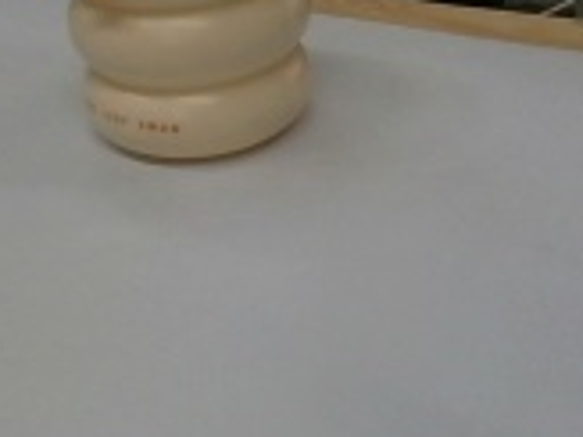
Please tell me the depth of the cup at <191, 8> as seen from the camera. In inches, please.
~11.5 in.

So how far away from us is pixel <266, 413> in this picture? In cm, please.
~21.3 cm.

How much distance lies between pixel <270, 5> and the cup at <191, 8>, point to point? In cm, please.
~3.2 cm.

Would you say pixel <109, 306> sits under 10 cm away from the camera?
Nope.

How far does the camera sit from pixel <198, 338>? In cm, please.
~23.9 cm.

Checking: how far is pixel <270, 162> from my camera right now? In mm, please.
~326 mm.

